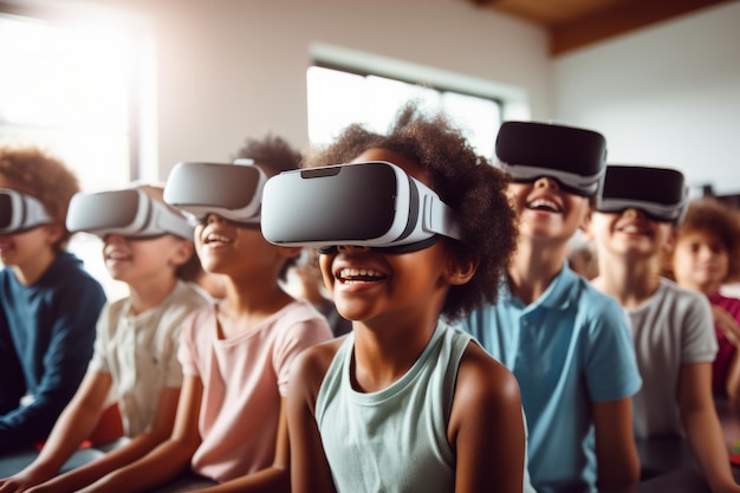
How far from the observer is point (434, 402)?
516 millimetres

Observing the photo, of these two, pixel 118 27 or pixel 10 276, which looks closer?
pixel 10 276

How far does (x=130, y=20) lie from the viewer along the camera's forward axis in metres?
1.13

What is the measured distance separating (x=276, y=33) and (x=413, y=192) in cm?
107

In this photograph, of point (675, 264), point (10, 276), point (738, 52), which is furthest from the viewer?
point (738, 52)

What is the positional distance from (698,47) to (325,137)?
1.18 m

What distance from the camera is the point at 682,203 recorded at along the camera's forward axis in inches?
36.6

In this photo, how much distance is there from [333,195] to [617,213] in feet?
1.89

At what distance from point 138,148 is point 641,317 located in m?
0.84

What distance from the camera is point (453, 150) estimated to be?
0.56m

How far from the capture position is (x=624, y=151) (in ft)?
5.18

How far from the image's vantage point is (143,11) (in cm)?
119

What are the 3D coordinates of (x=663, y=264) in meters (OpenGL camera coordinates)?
(0.48, -0.03, -1.07)

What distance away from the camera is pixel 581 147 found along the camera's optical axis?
72 cm

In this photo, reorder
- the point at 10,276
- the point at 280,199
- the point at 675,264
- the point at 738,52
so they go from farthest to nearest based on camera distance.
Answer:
the point at 738,52, the point at 675,264, the point at 10,276, the point at 280,199

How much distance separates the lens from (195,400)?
0.76 metres

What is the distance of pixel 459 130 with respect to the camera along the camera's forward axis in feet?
1.91

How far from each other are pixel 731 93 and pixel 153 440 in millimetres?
1357

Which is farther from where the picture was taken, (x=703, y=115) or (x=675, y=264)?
(x=703, y=115)

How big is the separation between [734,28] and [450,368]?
4.18 feet

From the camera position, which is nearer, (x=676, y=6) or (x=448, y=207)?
(x=448, y=207)

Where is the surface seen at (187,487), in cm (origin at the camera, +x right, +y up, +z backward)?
(-20, -27, -72)

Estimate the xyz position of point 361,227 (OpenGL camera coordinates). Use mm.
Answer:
(-6, 13, -460)
